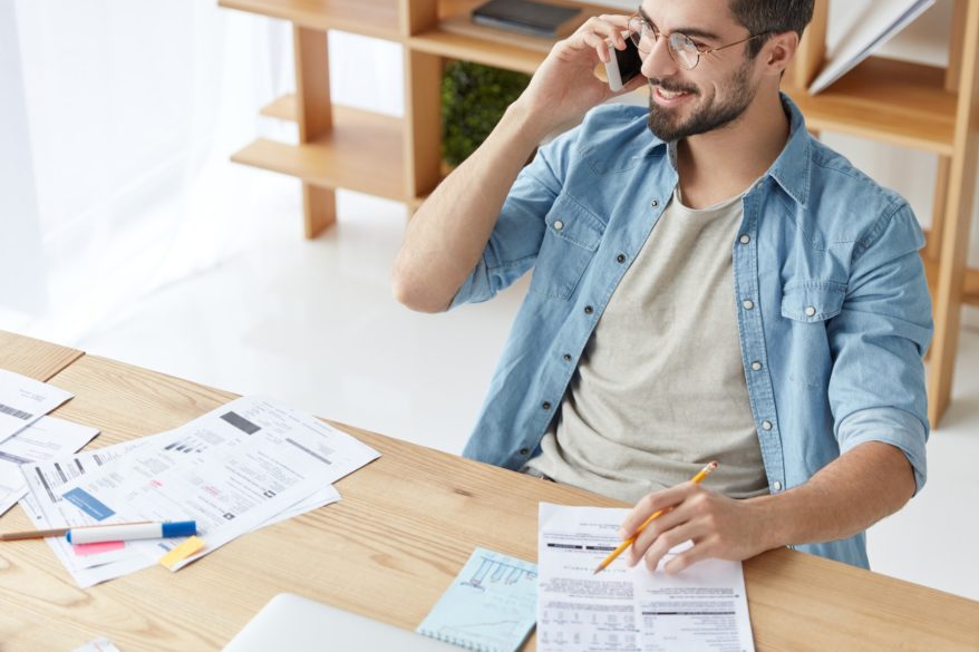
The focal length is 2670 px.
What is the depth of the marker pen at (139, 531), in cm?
291.8
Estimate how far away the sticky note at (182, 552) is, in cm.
290.5
